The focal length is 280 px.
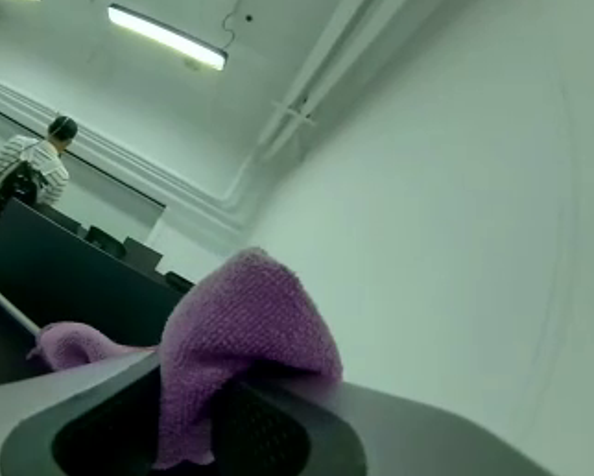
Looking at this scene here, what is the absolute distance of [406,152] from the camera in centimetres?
126.1

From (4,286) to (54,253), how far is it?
134mm

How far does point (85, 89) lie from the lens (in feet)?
8.782

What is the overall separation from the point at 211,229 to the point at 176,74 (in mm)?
2106

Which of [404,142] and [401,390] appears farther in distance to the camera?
[404,142]

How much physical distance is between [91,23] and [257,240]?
3.538 meters

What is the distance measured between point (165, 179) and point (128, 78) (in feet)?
5.370

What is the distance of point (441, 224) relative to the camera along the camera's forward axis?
35.01 inches

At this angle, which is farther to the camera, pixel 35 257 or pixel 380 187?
pixel 380 187

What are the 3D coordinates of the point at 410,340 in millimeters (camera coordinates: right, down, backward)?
(316, 272, -775)

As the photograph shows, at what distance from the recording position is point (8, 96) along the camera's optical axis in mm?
2104

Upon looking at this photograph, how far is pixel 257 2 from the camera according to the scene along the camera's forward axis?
197.2 centimetres

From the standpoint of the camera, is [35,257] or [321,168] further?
[321,168]

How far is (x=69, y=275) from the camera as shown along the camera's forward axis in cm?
42.2

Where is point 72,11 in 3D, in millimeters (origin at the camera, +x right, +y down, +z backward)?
(-2595, -3007, -2119)

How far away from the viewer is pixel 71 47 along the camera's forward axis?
2.574 metres

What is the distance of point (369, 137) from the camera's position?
170.5 cm
